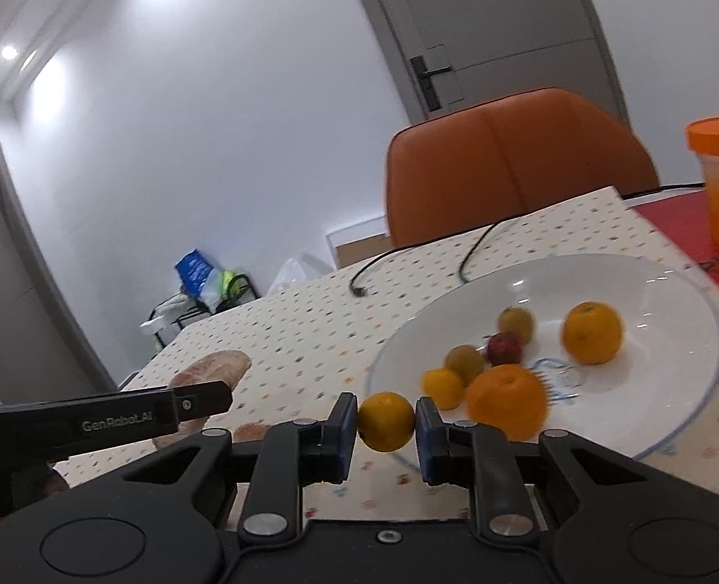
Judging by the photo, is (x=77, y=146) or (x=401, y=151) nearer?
(x=401, y=151)

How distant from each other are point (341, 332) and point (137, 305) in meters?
2.390

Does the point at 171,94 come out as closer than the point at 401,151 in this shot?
No

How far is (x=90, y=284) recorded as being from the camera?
2.416 metres

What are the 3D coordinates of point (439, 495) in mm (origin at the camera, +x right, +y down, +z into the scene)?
(40, 104, 194)

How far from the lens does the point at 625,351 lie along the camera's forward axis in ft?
0.701

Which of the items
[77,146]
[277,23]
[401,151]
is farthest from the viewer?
[77,146]

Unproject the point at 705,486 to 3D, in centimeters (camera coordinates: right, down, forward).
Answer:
(15.0, 8.5, 12.1)

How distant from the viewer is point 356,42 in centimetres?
149.7

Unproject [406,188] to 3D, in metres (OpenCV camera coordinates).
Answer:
(0.070, -0.156, 0.618)

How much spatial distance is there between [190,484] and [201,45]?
2084 mm

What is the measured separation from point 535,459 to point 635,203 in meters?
0.490

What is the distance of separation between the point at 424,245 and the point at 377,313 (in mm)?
171

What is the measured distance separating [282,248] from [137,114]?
109.2 cm

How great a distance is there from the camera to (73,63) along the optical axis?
1753mm

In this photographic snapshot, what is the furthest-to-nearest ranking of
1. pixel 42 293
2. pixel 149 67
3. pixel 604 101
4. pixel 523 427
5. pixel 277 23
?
pixel 42 293
pixel 149 67
pixel 277 23
pixel 604 101
pixel 523 427

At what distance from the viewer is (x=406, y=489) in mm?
206

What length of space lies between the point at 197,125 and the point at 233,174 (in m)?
0.319

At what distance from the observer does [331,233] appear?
74.10 inches

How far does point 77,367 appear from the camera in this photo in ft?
7.786

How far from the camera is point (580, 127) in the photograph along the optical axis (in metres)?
0.602

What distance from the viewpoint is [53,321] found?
2.278 metres

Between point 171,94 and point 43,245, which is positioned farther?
point 43,245
